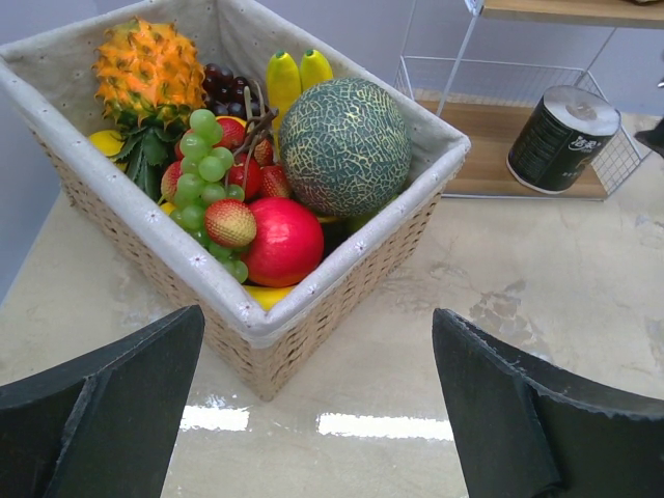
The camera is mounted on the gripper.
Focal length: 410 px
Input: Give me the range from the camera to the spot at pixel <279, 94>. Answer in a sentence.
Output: In camera coordinates, the spot at pixel <279, 94> has a depth of 0.383 metres.
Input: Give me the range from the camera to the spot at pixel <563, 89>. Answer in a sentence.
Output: In camera coordinates, the spot at pixel <563, 89> has a depth of 0.522 metres.
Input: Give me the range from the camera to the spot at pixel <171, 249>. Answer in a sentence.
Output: In camera coordinates, the spot at pixel <171, 249> has a depth of 0.257 metres.
